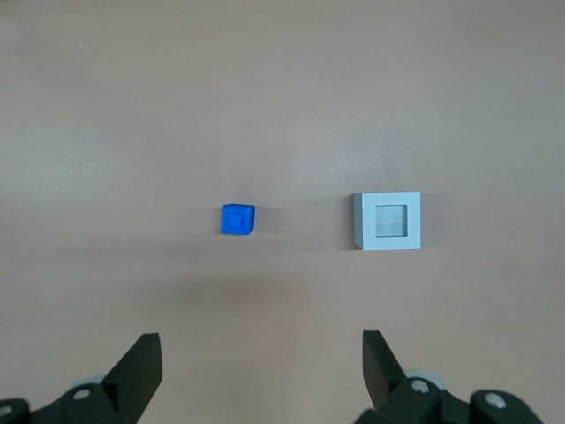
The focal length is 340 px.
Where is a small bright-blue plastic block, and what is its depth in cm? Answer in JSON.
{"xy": [238, 216], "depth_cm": 53.2}
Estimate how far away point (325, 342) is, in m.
0.624
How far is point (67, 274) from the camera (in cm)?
62.7
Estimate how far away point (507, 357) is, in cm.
61.8
